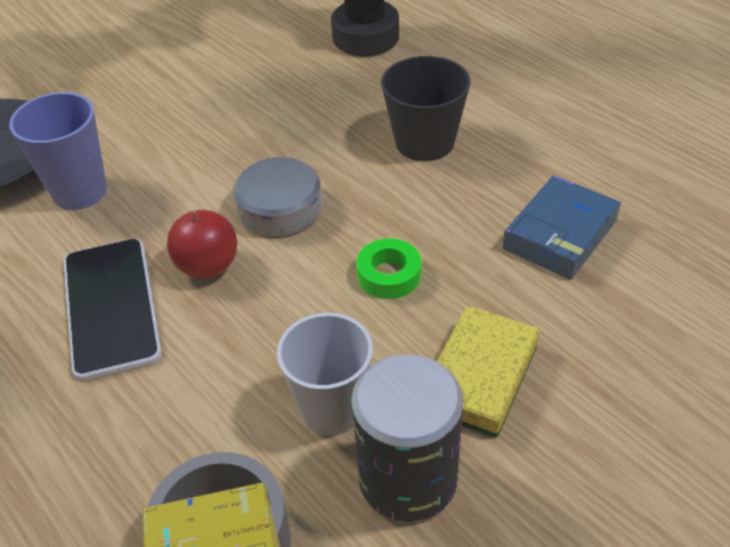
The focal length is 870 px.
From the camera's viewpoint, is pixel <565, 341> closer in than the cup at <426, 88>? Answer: Yep
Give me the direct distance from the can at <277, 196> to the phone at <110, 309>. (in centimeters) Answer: ~18.6cm
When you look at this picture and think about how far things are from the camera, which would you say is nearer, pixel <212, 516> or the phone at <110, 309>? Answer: Pixel <212, 516>
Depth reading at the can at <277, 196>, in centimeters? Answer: ~82.9cm
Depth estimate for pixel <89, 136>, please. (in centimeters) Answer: ~83.0cm
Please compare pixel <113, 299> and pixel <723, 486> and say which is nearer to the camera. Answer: Pixel <723, 486>
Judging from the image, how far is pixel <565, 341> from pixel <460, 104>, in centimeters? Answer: ~26.5cm
